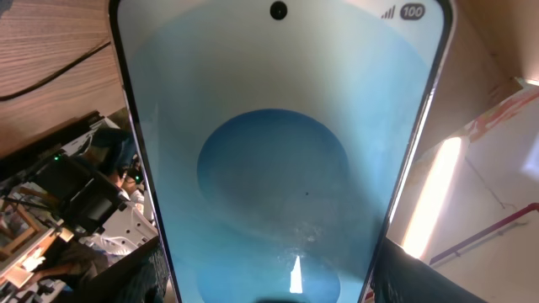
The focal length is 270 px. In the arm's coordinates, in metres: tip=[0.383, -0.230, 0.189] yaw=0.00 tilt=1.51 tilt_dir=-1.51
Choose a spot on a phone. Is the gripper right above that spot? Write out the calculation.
Phone: pixel (280, 87)
Going straight down, the gripper lands at: (267, 248)
Offset right in the image ≈ 0.043 m
Offset up in the image ≈ 0.009 m
Image right, in the arm's axes = (cos(yaw), sin(yaw)) = (cos(0.00), sin(0.00)) = (1.000, 0.000)
Image up, in the arm's axes = (-sin(yaw), cos(yaw)) = (0.000, 1.000)
Move = offset right × image right + offset up × image up = 0.043 × (1.000, 0.000) + 0.009 × (0.000, 1.000) = (0.043, 0.009) m
New position = tip + move = (0.383, -0.230) + (0.043, 0.009) = (0.426, -0.221) m
Distance to move = √(0.043² + 0.009²) = 0.044 m
Lined up (within 0.02 m)? 0.044 ≥ 0.02, so no
